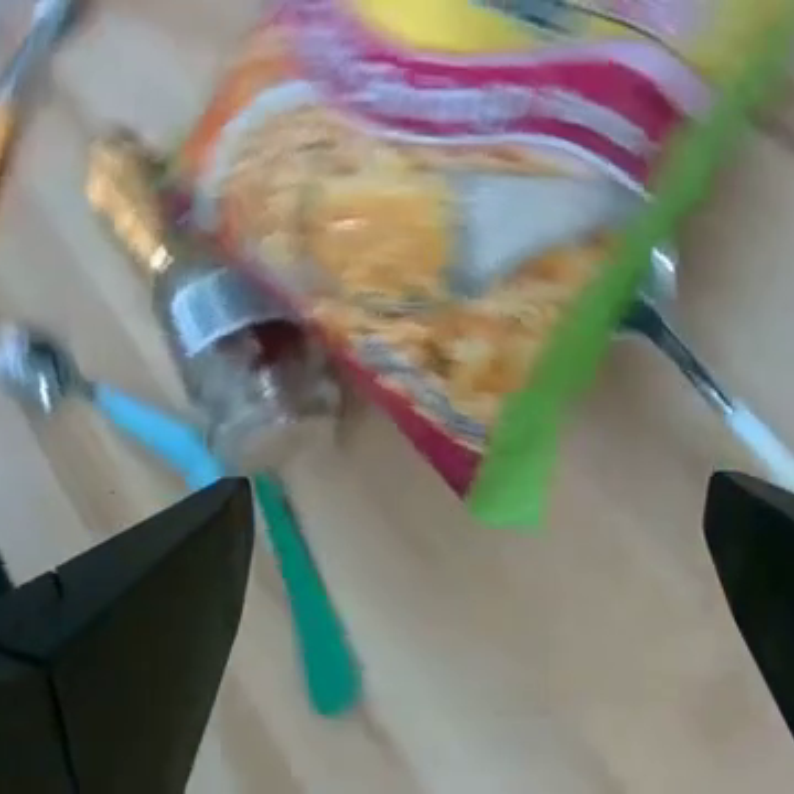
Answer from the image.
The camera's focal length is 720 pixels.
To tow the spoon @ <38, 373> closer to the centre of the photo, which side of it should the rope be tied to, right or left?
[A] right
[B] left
A

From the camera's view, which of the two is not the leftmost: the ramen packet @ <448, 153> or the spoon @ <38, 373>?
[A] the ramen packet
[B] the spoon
A

